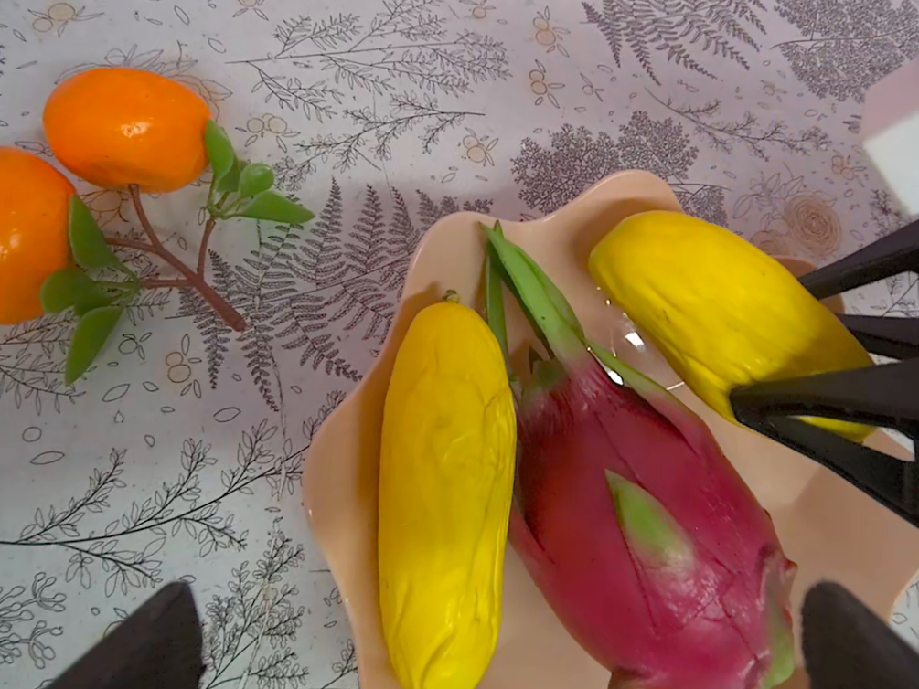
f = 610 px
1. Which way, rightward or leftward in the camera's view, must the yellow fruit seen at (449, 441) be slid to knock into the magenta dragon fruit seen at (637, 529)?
rightward
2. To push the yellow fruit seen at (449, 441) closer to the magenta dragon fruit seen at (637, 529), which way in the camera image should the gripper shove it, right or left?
right
